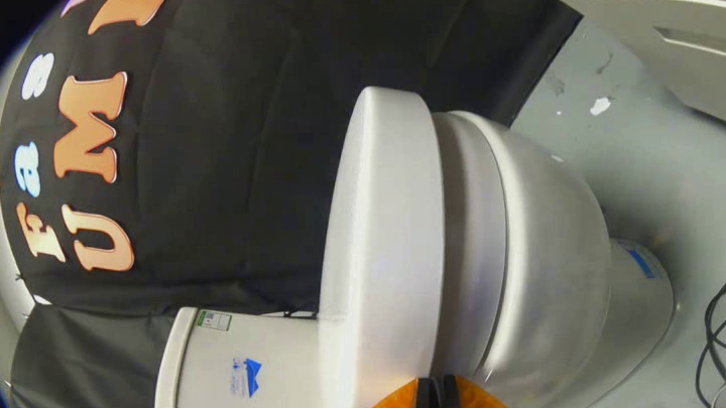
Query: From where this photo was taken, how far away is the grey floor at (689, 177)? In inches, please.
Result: 13 inches or so.
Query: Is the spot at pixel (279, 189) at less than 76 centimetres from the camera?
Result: No.
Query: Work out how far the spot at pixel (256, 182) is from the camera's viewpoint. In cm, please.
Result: Somewhere near 108 centimetres.
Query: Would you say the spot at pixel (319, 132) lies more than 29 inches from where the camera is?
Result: Yes.
